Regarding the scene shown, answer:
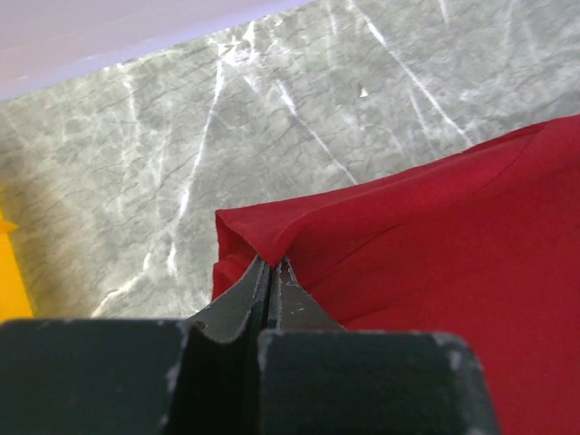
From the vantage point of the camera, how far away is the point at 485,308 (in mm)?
248

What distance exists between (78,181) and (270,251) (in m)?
0.166

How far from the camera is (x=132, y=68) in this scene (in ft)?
0.852

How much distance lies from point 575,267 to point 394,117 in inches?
6.84

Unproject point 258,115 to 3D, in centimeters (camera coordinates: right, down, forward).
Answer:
(-2.2, -7.7, 26.1)

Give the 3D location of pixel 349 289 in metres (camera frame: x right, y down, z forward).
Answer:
(0.040, 0.046, 0.233)

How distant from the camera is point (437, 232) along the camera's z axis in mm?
251

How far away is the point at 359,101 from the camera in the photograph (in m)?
0.274

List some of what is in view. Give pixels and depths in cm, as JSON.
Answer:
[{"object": "marble table", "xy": [181, 137], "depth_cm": 25.0}]

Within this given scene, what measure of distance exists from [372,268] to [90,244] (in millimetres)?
184

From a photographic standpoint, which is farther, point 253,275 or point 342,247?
point 342,247

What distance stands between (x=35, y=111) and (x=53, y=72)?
3.2 centimetres

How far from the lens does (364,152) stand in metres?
0.263

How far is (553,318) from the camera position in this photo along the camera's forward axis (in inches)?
9.80

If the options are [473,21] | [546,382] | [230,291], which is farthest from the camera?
[473,21]

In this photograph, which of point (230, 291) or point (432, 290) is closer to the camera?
point (230, 291)

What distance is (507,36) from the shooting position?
1.006ft

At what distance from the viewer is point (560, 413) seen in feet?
0.759
